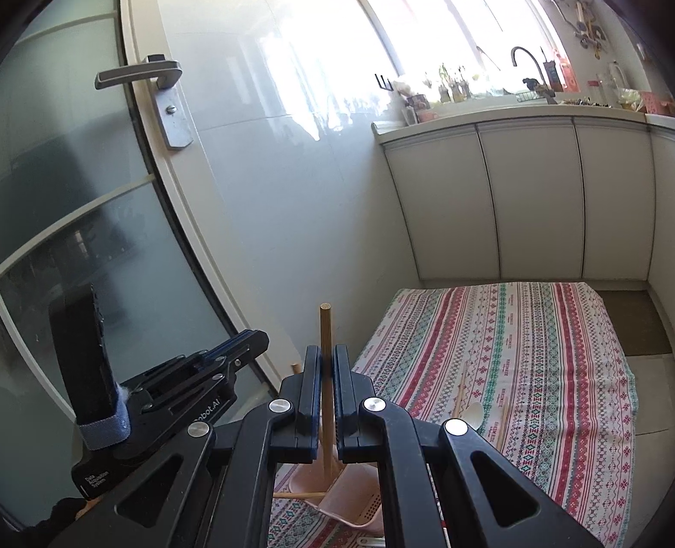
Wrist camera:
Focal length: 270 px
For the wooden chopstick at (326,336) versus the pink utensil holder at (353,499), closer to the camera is the wooden chopstick.
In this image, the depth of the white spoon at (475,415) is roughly 33.8 centimetres.
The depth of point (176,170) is 27.7 centimetres.
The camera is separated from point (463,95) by 110.3 centimetres.
